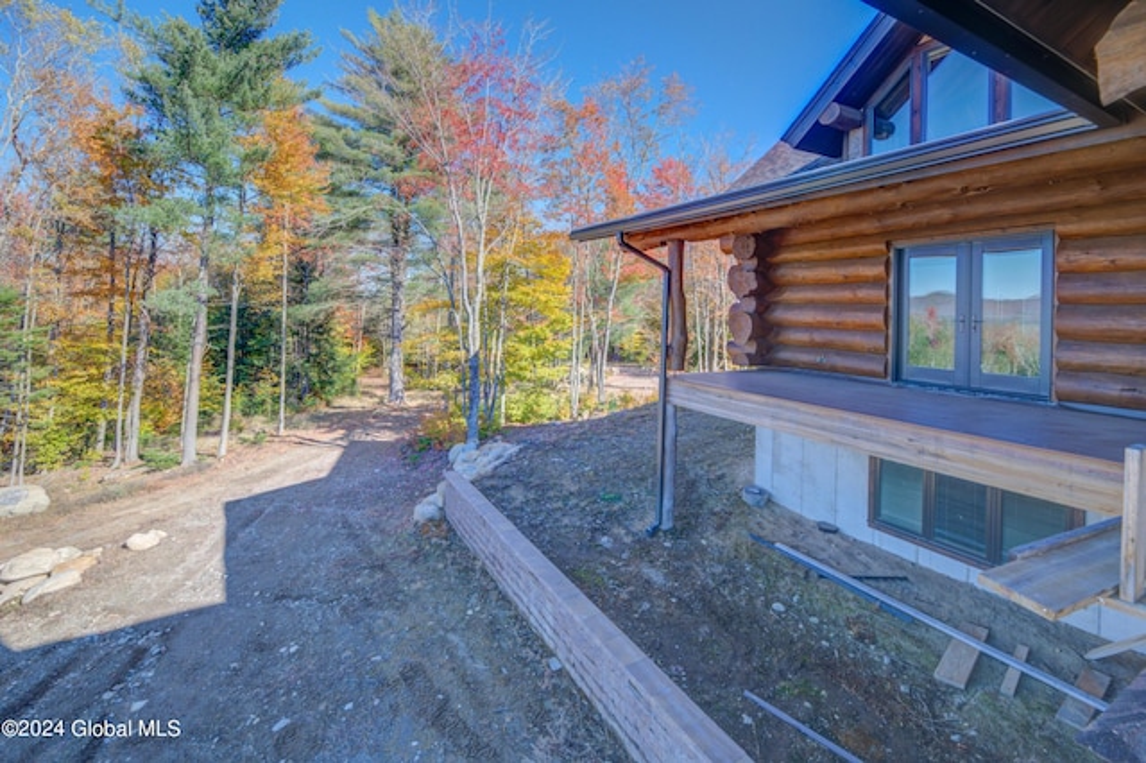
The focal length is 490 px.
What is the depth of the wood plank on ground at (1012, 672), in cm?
336.3
